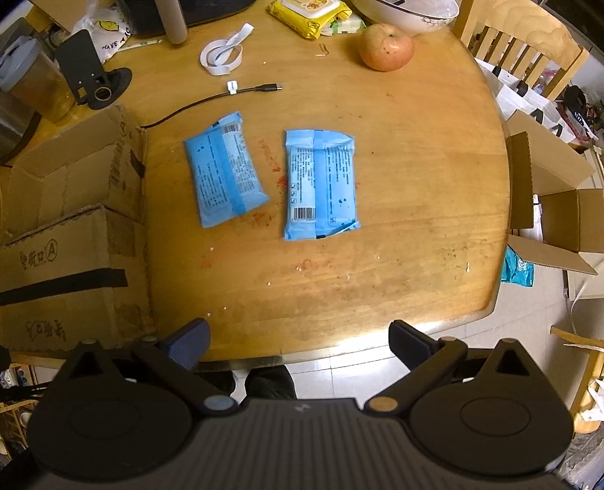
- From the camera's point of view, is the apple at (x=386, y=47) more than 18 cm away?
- yes
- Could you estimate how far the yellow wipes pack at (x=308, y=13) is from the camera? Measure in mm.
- roughly 303 mm
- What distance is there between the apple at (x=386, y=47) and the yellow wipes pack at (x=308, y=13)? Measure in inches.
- roughly 5.5 in
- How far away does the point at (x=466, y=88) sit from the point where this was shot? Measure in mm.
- roughly 337 mm
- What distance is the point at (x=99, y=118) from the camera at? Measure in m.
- roughly 0.248 m
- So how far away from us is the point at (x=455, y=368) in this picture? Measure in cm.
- roughly 7.3 cm
